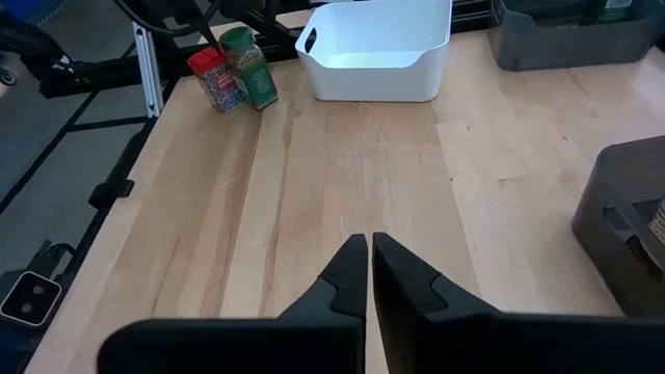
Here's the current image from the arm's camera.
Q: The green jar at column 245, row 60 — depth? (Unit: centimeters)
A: It's about 44.7 cm away.
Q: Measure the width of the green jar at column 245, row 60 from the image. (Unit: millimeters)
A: Something like 47 mm.
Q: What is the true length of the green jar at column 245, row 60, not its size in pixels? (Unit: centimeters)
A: 11.1 cm.
